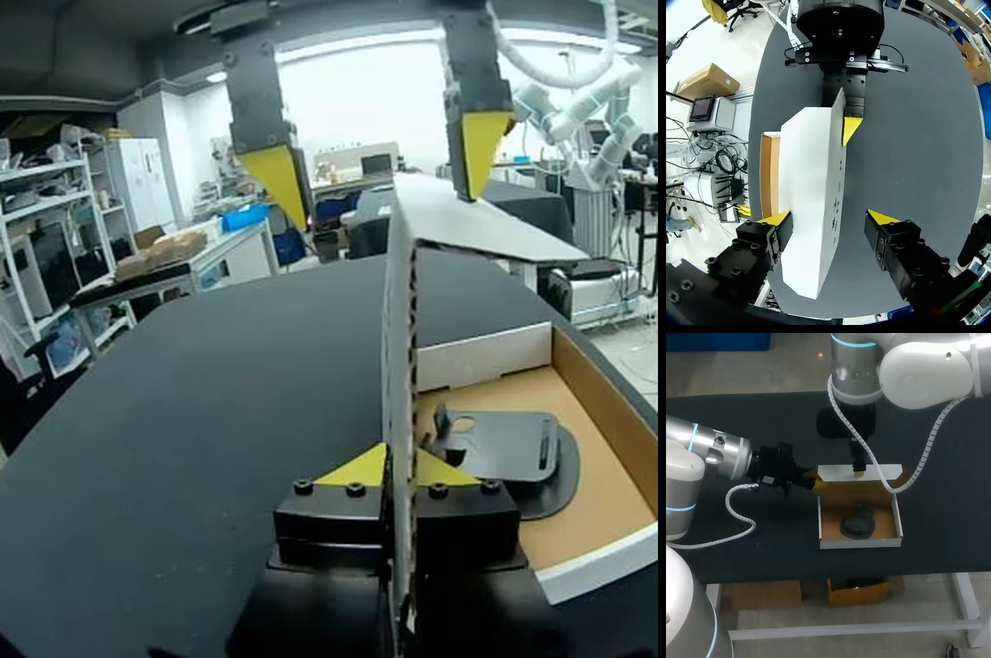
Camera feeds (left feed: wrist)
Comparing the point at 459,94 and the stand at 507,450, the smaller distance from the camera belongs to the point at 459,94.
A string stretched from the stand at 507,450 to the point at 120,317 would measure 372.7 centimetres.
A string stretched from the point at 200,424 to the point at 459,94 would measure 34.0 centimetres.
